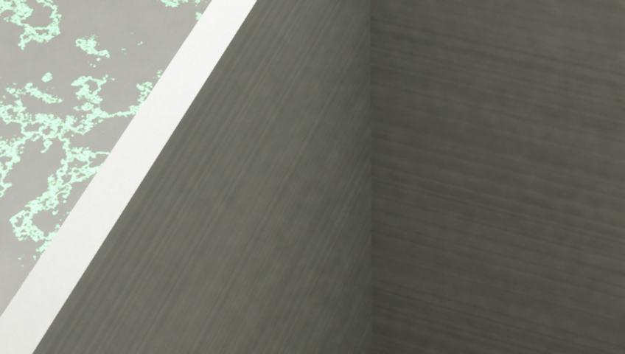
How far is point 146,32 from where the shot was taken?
1748 millimetres

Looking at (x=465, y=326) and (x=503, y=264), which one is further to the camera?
(x=465, y=326)

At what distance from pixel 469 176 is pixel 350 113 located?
4.4cm

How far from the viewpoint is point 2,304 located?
1461mm

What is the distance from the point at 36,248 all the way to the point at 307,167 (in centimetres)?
120.4

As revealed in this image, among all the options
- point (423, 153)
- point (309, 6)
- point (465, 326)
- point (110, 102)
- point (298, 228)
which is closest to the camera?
point (309, 6)

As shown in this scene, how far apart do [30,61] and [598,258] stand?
139.3 cm

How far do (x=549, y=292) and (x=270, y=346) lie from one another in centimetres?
10.1

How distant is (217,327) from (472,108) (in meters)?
0.104

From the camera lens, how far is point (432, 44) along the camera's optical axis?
1.200 ft

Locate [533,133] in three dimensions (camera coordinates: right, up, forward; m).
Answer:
(0.058, 0.011, 0.374)

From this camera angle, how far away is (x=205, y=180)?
281 millimetres

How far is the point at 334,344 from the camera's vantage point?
417mm

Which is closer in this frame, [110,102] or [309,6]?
[309,6]

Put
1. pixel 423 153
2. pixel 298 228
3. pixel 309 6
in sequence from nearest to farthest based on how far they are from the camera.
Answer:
pixel 309 6
pixel 298 228
pixel 423 153

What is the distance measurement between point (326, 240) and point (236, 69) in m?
0.107

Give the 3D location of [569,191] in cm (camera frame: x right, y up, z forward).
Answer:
(6.9, -0.4, 38.4)

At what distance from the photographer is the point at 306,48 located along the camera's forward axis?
32.2 centimetres

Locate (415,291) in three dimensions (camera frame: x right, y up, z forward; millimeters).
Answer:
(32, -35, 439)

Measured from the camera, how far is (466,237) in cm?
41.3

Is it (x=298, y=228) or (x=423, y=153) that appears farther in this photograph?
(x=423, y=153)

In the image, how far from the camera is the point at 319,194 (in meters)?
0.362

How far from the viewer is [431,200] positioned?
0.407 m
